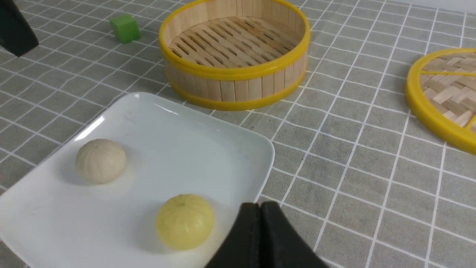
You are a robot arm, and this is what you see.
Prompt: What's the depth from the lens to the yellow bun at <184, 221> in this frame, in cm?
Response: 30.4 centimetres

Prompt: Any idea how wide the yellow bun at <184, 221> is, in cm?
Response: 5.4 centimetres

